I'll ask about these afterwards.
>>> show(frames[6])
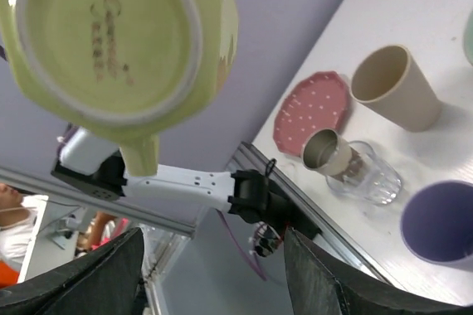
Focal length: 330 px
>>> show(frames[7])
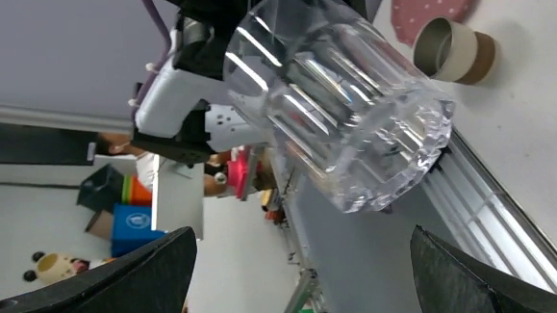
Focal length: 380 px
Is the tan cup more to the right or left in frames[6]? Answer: right
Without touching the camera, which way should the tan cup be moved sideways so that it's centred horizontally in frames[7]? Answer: left
